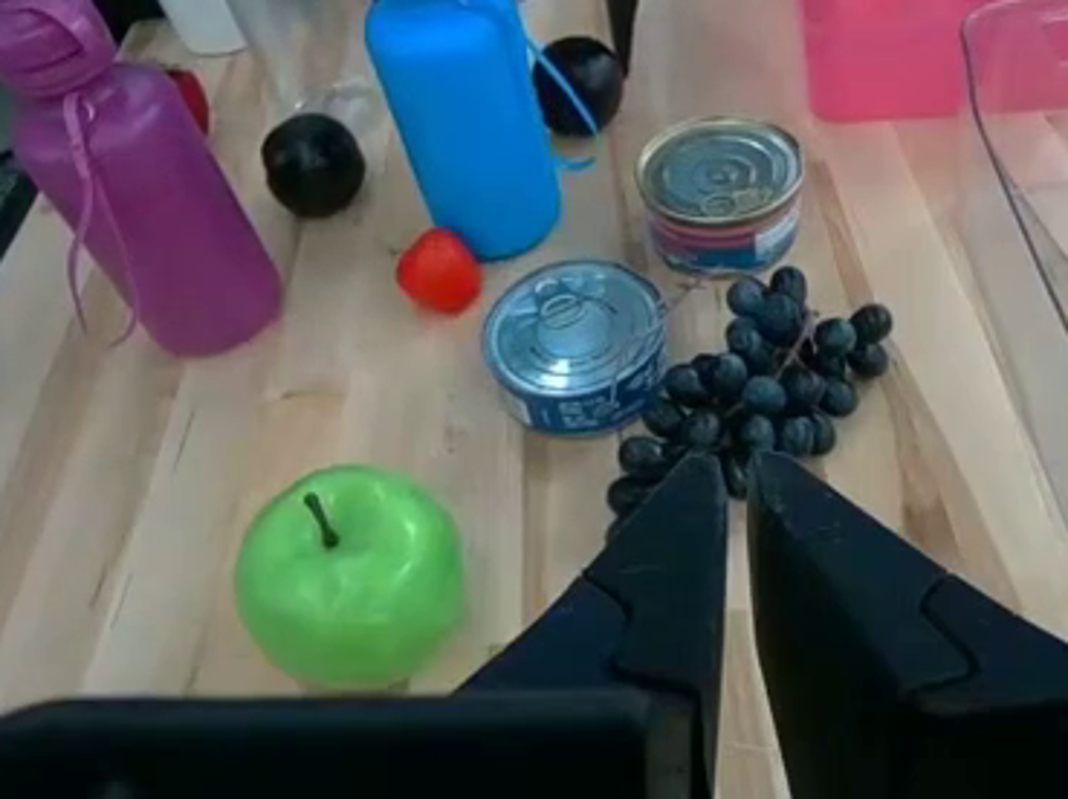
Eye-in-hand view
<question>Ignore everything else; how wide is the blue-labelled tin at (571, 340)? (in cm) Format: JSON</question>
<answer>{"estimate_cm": 8}</answer>
